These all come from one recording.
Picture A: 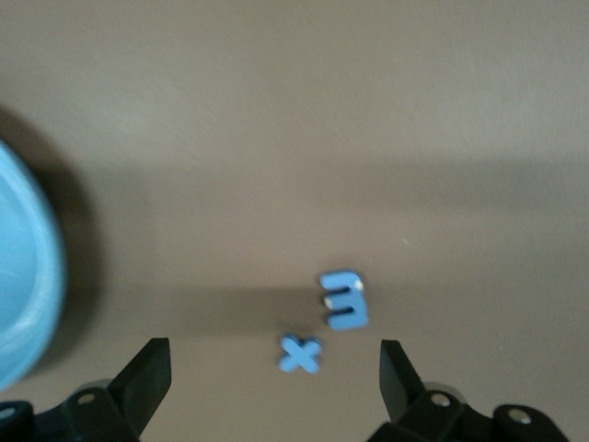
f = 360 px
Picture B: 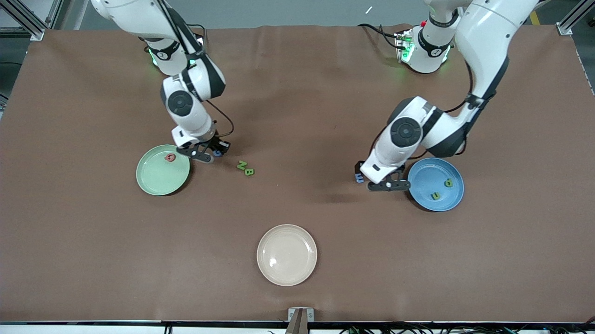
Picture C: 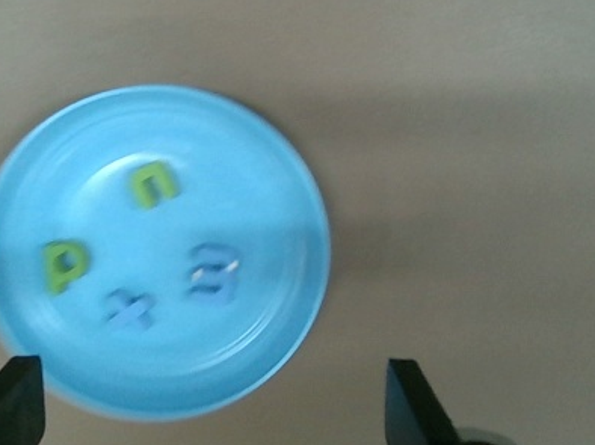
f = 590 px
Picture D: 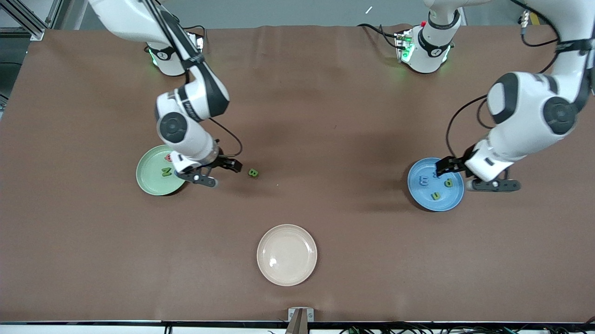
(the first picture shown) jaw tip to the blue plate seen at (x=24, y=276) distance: 17.5cm.
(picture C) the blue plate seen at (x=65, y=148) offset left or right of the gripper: Left 9.7cm.
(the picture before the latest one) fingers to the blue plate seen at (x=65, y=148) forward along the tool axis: 17.9cm.
